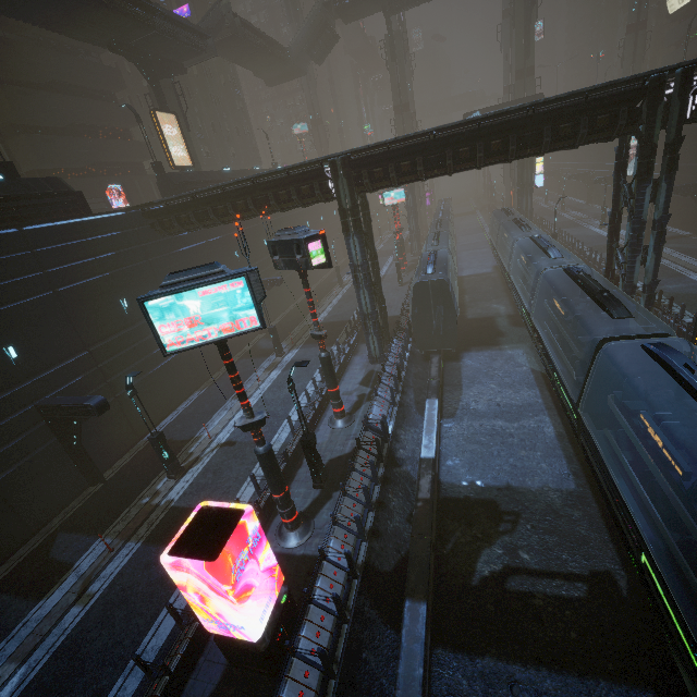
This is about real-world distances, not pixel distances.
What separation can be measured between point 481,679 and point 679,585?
5198mm

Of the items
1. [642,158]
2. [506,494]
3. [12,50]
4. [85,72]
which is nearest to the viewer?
[506,494]

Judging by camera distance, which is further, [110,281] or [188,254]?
[188,254]

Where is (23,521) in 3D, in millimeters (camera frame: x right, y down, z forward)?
(-13934, 7399, 14938)

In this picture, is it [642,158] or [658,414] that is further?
[642,158]

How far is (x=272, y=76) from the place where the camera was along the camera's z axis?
159 feet

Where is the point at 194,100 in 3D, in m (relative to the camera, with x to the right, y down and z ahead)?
(-18.03, -28.99, 40.78)

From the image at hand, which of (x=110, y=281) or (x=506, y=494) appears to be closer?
(x=506, y=494)

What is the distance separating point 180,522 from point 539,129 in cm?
2252

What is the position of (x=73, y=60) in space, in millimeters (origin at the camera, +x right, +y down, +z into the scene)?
(-22612, -23686, 28656)

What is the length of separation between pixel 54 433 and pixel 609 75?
116903mm

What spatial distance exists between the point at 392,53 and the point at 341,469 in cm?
5379

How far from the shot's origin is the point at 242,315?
8.76 m

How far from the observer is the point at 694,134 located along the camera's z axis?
104 feet

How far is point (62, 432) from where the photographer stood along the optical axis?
15.7 metres

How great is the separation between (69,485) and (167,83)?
98.7 feet

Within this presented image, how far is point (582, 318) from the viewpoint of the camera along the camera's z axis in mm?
13867

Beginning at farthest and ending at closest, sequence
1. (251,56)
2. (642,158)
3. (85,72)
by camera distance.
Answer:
1. (251,56)
2. (85,72)
3. (642,158)

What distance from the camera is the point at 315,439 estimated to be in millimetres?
13477

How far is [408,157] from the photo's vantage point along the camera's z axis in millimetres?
16672

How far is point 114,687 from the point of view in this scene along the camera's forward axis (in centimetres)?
935

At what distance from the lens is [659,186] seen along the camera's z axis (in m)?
15.1

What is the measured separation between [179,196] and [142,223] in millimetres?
2988
